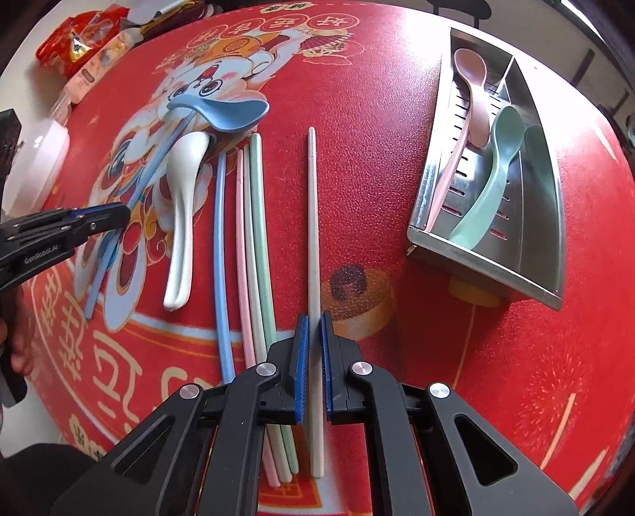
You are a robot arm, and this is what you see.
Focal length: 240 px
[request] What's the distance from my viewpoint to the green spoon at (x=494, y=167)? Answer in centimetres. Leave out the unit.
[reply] 11.7
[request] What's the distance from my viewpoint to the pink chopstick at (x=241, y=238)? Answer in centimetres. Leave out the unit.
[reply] 14.1
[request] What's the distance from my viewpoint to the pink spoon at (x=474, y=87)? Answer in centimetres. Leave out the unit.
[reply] 13.5
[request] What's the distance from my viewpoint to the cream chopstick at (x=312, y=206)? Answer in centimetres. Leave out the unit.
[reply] 14.3
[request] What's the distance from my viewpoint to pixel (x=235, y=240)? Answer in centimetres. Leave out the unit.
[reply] 14.7
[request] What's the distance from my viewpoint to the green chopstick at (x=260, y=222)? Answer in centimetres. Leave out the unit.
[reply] 14.2
